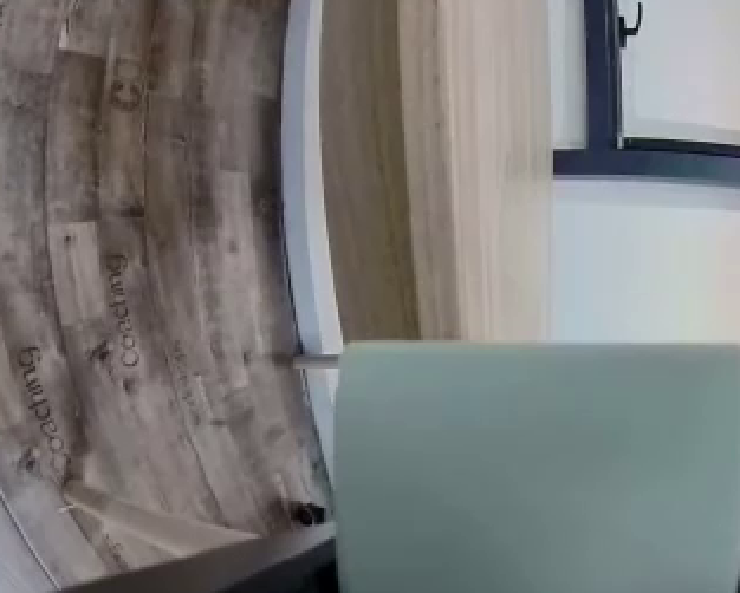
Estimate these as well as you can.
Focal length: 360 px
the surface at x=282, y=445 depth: 39 in
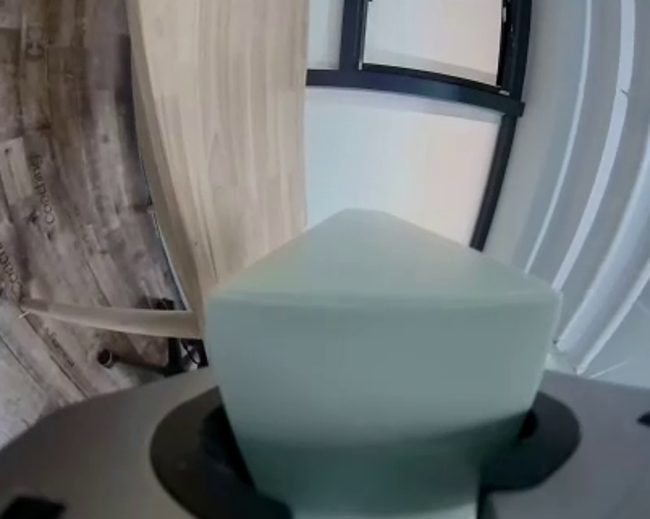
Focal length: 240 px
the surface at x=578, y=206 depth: 29 in
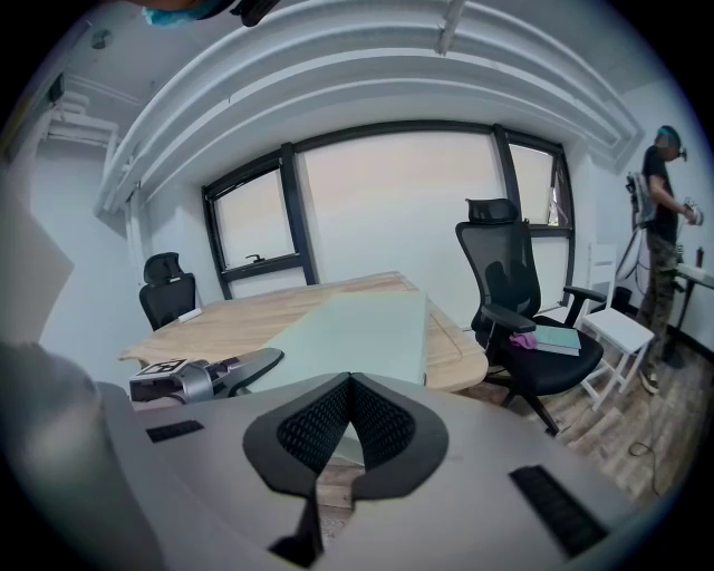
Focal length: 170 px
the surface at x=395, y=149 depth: 37 in
